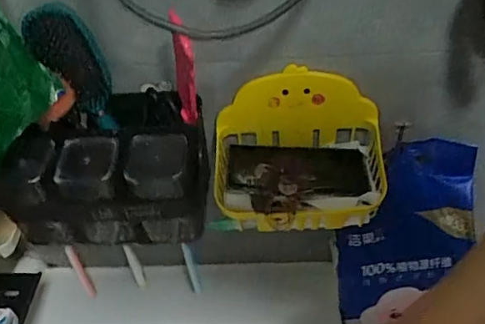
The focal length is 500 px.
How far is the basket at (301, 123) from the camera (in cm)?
56.7
